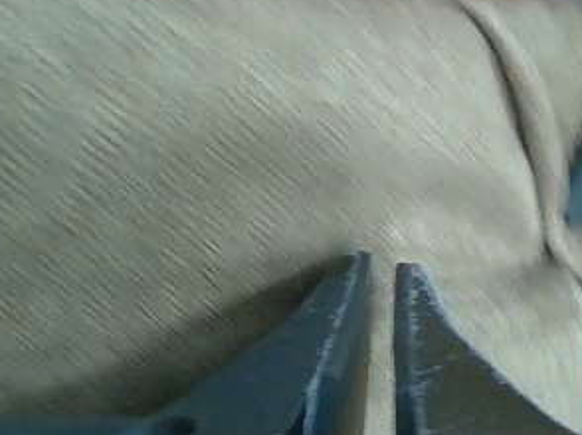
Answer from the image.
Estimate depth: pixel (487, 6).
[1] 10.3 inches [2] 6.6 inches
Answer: 2
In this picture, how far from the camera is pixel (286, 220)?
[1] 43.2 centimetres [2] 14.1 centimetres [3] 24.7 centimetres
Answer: 2
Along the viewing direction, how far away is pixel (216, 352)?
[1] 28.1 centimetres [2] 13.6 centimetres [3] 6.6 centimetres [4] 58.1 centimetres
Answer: 2
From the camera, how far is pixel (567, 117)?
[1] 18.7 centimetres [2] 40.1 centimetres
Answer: 1
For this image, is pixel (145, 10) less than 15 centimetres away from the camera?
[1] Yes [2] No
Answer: 1
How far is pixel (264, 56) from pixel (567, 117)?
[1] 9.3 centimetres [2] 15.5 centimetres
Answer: 1
